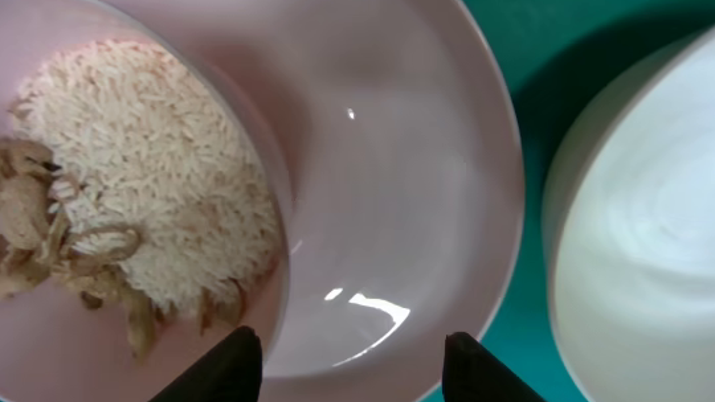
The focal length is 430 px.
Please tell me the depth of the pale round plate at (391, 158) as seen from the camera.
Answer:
roughly 13.8 centimetres
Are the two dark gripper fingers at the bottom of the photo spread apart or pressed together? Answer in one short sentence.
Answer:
The two gripper fingers are spread apart.
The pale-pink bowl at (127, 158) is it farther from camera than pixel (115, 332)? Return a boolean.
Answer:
false
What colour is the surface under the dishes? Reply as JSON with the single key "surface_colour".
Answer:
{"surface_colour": "green"}
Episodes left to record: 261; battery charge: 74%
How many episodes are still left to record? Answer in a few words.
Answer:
261 episodes
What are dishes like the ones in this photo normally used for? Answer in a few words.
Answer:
Holding or serving food
